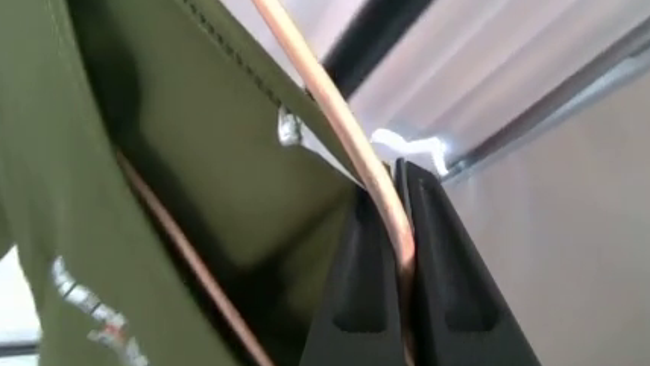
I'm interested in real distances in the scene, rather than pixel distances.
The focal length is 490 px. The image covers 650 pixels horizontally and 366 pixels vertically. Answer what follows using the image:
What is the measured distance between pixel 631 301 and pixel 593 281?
0.096 m

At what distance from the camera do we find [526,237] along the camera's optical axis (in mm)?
1301

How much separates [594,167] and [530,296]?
0.374 meters

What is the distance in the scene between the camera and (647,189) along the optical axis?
1.078m

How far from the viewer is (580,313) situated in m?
1.152

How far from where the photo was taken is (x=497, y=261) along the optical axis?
1360 millimetres

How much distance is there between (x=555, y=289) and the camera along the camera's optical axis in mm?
1211

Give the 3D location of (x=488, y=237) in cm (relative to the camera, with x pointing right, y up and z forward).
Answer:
(48.1, -16.1, 140.5)

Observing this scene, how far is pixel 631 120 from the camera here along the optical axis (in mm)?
1133

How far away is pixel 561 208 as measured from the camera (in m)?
1.240

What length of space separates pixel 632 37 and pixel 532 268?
643mm

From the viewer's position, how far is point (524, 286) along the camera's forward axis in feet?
4.202

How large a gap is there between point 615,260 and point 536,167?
0.328 meters

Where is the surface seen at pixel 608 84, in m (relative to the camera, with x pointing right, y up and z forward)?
(0.733, 0.255, 1.219)

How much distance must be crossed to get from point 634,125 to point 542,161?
0.248 metres

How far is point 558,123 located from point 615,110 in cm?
16.0

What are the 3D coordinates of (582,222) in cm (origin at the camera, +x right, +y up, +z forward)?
(65.0, -10.0, 118.9)

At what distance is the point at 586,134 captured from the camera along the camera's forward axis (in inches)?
48.04
